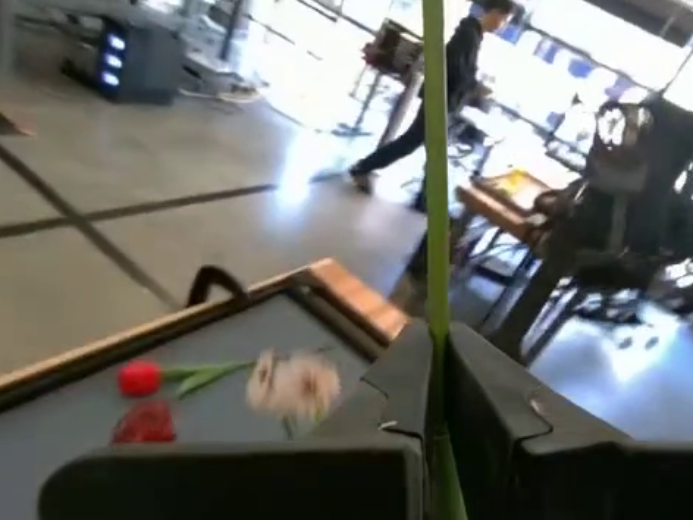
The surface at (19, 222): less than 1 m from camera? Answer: no
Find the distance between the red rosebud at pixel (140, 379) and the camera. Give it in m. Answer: 0.60 m
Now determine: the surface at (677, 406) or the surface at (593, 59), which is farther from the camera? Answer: the surface at (593, 59)
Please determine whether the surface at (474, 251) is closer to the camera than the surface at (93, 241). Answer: no
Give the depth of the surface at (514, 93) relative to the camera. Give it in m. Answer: 4.12 m
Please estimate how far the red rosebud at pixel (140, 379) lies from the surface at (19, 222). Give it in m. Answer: 1.81 m
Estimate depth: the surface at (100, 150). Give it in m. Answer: 2.73 m
